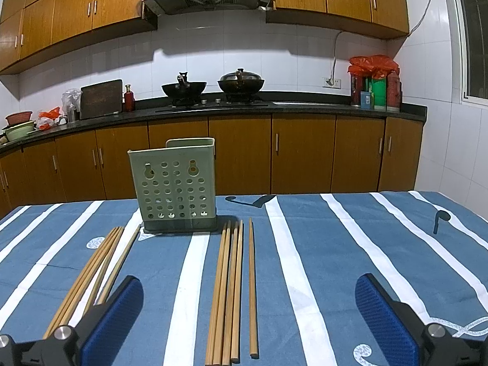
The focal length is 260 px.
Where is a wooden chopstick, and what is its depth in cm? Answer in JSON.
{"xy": [221, 254], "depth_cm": 35.4}
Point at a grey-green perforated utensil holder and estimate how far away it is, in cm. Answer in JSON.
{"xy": [174, 178], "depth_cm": 38.0}
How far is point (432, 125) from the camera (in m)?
1.448
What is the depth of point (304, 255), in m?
0.360
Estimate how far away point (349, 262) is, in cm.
33.9
